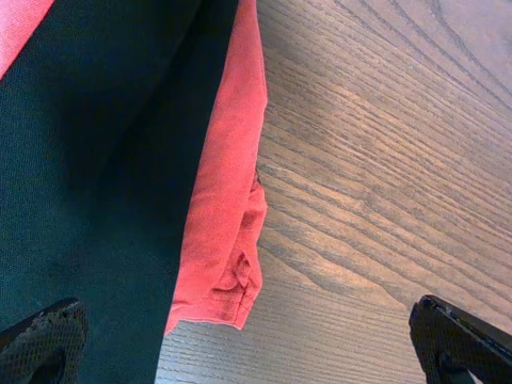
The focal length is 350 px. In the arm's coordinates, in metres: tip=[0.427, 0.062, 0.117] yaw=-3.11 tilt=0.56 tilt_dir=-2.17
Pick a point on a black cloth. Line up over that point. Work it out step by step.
Black cloth: at (49, 192)
Going straight down, the gripper lands at: (181, 249)
Gap right in the image ≈ -0.064 m
Gap up in the image ≈ 0.033 m
Image right, in the arm's axes = (cos(yaw), sin(yaw)) = (cos(-3.11), sin(-3.11)) = (-1.000, -0.032)
Image up, in the arm's axes = (-sin(yaw), cos(yaw)) = (0.032, -1.000)
Move = gap right × image right + gap up × image up = -0.064 × (-1.000, -0.032) + 0.033 × (0.032, -1.000) = (0.065, -0.031) m
Target = tip + move = (0.427, 0.062) + (0.065, -0.031) = (0.492, 0.031) m
Distance to move = √(0.065² + (-0.031)²) = 0.072 m
Lined up before the move (within 0.02 m)? 0.072 ≥ 0.02, so no
